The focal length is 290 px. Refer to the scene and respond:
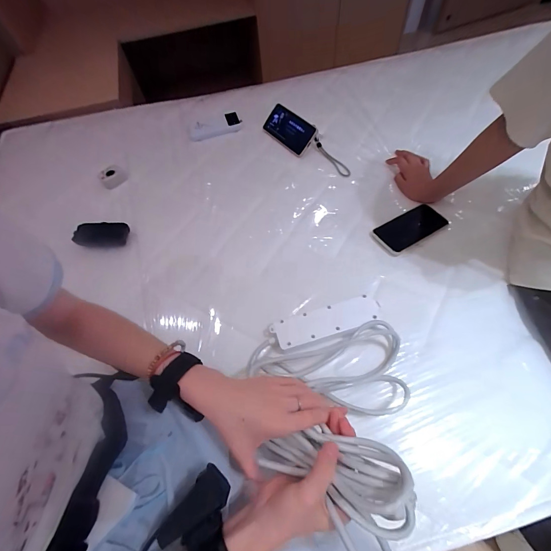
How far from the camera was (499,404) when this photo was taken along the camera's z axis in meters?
0.435

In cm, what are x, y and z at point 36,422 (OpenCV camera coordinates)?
(-17.7, 10.9, 21.8)

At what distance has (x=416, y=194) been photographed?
2.191 ft

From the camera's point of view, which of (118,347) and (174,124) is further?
(174,124)

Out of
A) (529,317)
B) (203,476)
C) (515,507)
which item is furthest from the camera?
(529,317)

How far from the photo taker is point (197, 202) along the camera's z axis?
75.9cm

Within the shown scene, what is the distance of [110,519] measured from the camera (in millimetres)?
292

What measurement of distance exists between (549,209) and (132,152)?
3.306ft

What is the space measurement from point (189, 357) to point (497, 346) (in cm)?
48.0

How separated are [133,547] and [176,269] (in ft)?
1.411

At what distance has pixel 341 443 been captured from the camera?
0.313m

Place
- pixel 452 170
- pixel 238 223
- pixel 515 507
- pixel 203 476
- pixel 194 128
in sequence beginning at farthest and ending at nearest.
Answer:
pixel 194 128, pixel 238 223, pixel 452 170, pixel 515 507, pixel 203 476

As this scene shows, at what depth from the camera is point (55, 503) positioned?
9.65 inches

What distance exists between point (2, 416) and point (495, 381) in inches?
22.68

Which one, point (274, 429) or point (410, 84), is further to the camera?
point (410, 84)

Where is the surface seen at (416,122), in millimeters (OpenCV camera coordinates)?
(396, -433, 816)

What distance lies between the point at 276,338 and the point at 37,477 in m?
0.328

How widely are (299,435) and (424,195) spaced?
0.574 m

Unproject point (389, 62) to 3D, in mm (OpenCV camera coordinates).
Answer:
(418, -782, 1058)

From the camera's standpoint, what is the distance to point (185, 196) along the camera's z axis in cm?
76.6

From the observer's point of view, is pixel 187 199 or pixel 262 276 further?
pixel 187 199

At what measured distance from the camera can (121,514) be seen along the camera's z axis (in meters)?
0.300

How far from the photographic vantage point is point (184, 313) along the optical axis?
0.552 m
